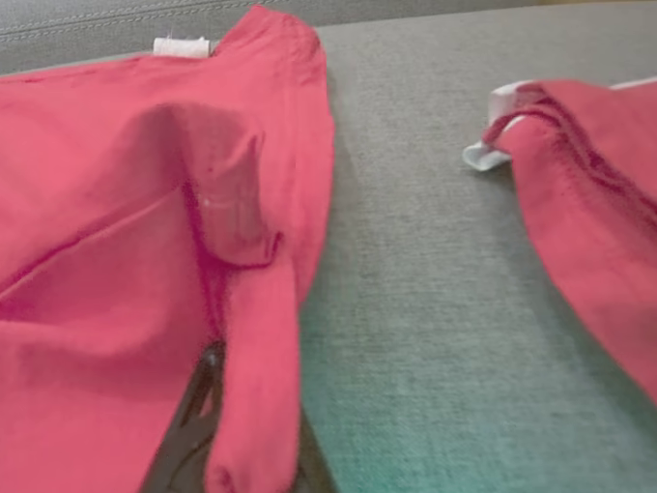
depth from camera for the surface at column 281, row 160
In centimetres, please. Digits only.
16.2

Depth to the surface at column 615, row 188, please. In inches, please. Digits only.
5.0

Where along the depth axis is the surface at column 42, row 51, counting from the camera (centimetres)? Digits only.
37.7

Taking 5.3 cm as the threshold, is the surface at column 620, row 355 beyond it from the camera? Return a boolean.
true

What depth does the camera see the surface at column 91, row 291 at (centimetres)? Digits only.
10.6

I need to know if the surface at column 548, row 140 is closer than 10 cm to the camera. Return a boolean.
false

